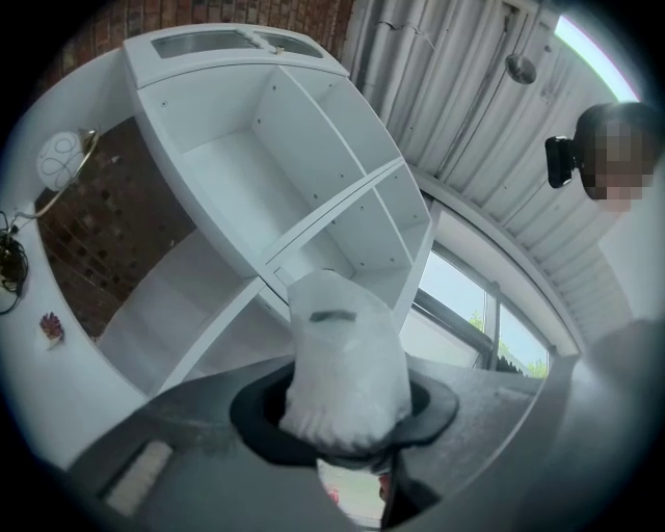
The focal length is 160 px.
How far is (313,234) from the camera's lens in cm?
23.9

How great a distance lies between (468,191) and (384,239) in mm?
1391

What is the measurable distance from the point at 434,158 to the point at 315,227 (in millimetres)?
1567

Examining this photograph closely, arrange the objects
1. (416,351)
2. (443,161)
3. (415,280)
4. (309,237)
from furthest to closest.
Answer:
(443,161) → (416,351) → (415,280) → (309,237)

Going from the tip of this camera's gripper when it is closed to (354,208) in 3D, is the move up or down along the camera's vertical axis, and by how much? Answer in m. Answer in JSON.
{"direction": "up", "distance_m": 0.218}

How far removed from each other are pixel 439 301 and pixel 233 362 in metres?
1.163

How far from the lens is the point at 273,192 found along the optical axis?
43.7 cm

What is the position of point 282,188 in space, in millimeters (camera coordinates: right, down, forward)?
(-171, -253, 453)

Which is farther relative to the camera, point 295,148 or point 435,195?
point 435,195

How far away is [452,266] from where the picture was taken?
130.1 centimetres

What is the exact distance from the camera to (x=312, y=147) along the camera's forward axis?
34.5 cm

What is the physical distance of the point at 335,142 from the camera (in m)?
0.309

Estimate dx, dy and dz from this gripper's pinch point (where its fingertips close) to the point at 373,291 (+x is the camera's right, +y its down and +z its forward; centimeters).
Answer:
(10.5, 1.7, 35.0)

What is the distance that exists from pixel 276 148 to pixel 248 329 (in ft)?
1.769

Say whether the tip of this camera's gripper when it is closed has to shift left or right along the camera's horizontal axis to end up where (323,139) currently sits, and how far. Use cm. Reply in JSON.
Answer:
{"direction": "left", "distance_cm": 3.8}

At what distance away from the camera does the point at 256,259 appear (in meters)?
0.184

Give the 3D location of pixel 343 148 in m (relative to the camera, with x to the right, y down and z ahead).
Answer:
(0.017, -0.277, 0.309)

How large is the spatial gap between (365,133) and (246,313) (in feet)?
2.421

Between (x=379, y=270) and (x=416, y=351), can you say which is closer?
(x=379, y=270)

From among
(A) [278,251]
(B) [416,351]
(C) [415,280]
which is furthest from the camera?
(B) [416,351]

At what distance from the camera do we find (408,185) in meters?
0.544

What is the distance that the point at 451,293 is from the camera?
3.808 ft

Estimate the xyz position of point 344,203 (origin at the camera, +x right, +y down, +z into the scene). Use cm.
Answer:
(1.6, -12.4, 28.5)

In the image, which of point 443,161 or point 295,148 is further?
point 443,161

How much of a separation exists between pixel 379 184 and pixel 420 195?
0.174 meters

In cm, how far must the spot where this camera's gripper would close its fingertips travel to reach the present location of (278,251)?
14.8

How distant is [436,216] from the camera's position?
1.044 meters
